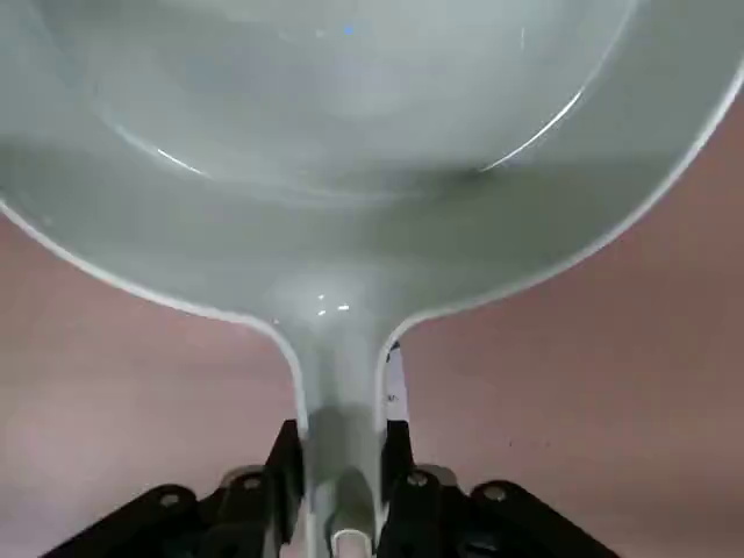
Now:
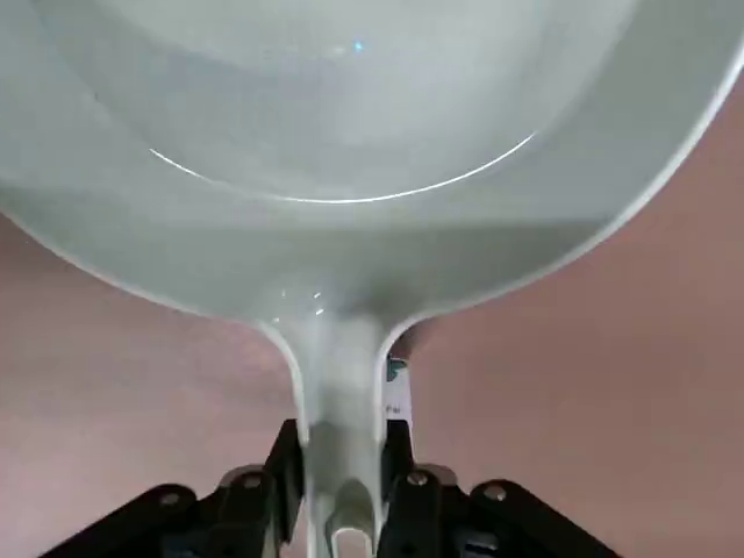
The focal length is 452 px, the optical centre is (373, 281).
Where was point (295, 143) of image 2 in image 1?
[353, 72]
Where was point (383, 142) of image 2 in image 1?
[443, 67]
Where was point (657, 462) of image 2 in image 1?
[695, 385]
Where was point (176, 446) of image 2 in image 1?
[235, 380]
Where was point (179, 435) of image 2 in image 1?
[238, 369]
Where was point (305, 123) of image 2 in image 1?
[363, 50]
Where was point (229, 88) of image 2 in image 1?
[285, 15]
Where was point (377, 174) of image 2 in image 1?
[437, 102]
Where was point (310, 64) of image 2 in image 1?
out of view
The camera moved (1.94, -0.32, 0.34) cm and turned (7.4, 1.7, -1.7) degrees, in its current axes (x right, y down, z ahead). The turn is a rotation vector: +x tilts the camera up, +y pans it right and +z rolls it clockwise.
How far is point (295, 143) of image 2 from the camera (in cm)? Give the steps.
Same point in image 1: (353, 72)
Lens distortion: small
Corrected for the turn = (353, 72) rotated by (-7.4, -1.7, 1.7) degrees = (346, 138)
Disparity in x = 346 − 295 = 51 px
Pixels from centre = 346 − 373 = -27 px
Depth = (focal length × move right − pixels from centre × move ahead) ÷ disparity = (452 × 1.94 − (-27) × 0.34) ÷ 51 = (876.88 − (-9.18)) ÷ 51 = 886.06 ÷ 51 = 17.4 cm
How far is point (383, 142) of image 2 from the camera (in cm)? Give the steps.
Same point in image 1: (443, 67)
Lens distortion: small
Corrected for the turn = (443, 67) rotated by (-7.4, -1.7, 1.7) degrees = (431, 137)
Disparity in x = 431 − 383 = 48 px
Pixels from centre = 431 − 373 = 58 px
Depth = (focal length × move right − pixels from centre × move ahead) ÷ disparity = (452 × 1.94 − 58 × 0.34) ÷ 48 = (876.88 − 19.72) ÷ 48 = 857.16 ÷ 48 = 17.9 cm
